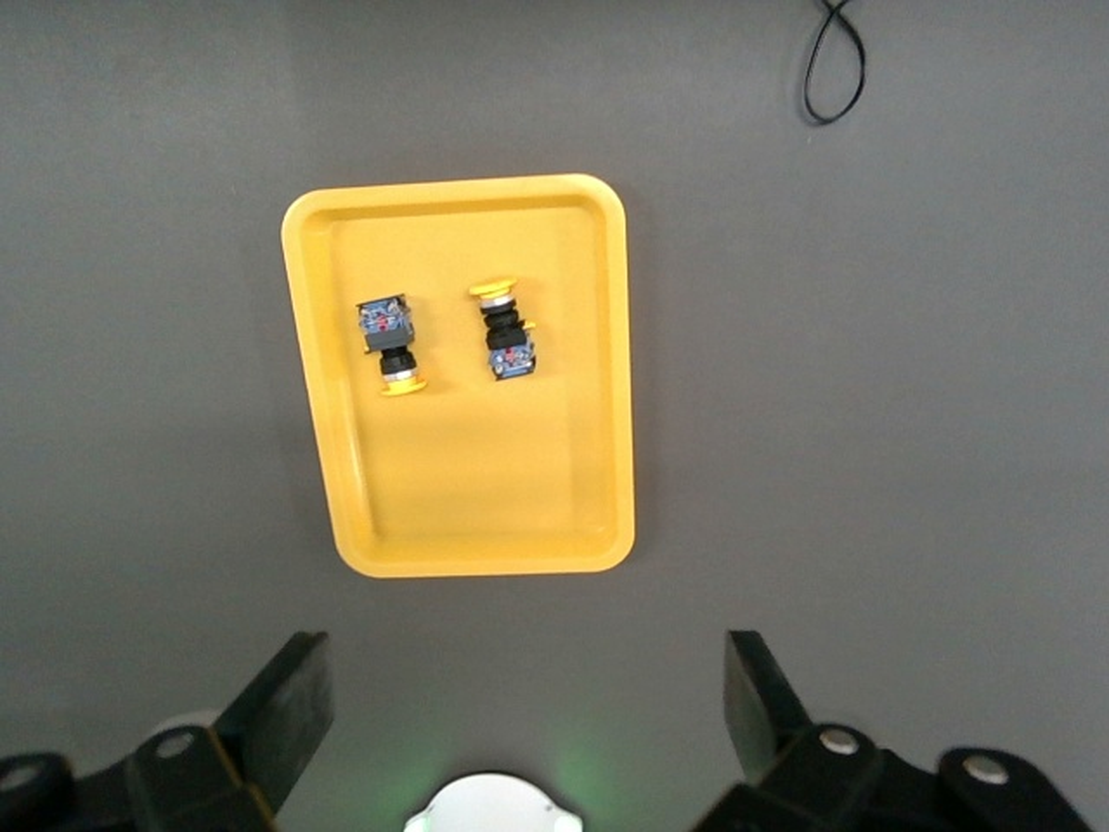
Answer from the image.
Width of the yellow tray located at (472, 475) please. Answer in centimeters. 26.5cm
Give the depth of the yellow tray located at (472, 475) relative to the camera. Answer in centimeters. 60.3cm
